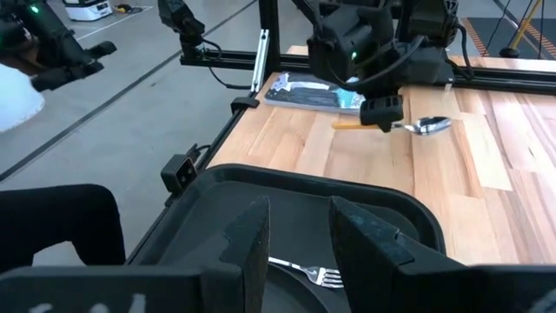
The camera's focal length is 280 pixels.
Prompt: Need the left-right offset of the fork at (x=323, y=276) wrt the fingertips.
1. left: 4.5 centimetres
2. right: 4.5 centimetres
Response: 2. right: 4.5 centimetres

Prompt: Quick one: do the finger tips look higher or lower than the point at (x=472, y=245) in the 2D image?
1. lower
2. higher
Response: 2. higher

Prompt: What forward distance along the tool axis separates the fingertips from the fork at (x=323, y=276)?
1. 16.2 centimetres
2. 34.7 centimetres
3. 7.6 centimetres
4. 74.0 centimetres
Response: 1. 16.2 centimetres

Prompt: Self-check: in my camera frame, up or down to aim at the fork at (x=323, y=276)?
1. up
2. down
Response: 2. down

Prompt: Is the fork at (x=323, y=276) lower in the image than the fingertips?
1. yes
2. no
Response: 1. yes

